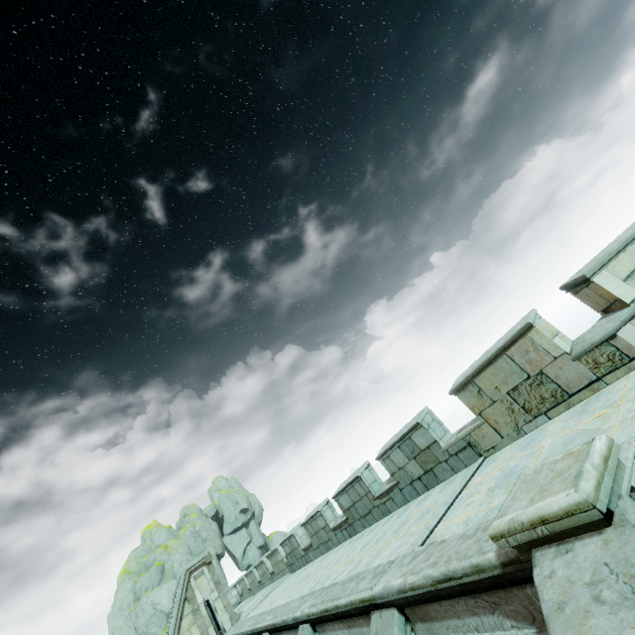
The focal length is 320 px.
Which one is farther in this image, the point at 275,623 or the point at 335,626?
the point at 275,623

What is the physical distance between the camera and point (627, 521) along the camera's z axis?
6.73 feet

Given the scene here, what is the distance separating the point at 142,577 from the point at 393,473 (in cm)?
3100

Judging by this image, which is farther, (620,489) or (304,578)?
(304,578)

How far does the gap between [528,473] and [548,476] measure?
43cm

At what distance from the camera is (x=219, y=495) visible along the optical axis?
153ft

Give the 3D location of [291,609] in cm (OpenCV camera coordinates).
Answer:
(-63, 700, 760)

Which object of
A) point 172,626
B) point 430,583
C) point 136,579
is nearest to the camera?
point 430,583

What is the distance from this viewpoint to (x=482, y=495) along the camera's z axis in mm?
5004

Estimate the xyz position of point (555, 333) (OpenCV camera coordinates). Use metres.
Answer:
(4.20, 0.29, 5.61)

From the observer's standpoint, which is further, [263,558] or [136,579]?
[136,579]

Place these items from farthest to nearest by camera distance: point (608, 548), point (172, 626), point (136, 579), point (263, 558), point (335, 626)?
point (136, 579)
point (263, 558)
point (172, 626)
point (335, 626)
point (608, 548)

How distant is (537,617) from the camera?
113 inches

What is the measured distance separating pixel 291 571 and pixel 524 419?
15972 millimetres

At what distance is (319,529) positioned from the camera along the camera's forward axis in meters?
12.9

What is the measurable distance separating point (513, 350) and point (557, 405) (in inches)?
44.7

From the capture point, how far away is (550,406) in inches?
223

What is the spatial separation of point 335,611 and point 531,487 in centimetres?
466

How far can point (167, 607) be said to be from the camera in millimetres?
25562

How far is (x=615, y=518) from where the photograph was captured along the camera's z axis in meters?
2.16

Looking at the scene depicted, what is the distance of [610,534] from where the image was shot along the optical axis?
6.78 feet

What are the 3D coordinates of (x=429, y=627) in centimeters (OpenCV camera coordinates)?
(140, 390, 400)

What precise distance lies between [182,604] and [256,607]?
11.2 ft
